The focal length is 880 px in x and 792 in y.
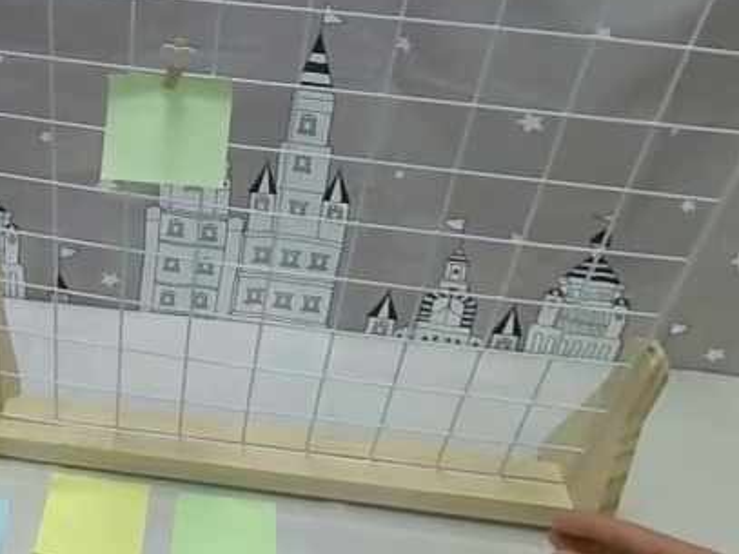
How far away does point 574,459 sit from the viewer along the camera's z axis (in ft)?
2.429

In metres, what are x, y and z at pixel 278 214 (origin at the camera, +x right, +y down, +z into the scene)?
(-0.084, -0.064, 0.826)

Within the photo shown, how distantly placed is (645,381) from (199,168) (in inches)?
13.19

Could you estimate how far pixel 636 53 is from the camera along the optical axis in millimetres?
790

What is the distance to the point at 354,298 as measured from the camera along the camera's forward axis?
883mm

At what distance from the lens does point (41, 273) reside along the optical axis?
82.7 centimetres

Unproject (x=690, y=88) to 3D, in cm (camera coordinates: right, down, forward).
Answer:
(26.0, -17.8, 80.5)

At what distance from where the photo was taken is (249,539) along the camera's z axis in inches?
26.12

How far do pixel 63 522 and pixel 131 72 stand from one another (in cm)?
37.0

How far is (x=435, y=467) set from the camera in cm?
73.4

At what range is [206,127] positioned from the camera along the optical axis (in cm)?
50.6

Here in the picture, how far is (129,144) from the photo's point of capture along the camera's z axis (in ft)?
1.656

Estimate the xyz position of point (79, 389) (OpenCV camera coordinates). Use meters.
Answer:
(-0.227, 0.102, 0.682)

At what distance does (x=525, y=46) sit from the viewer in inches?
29.44
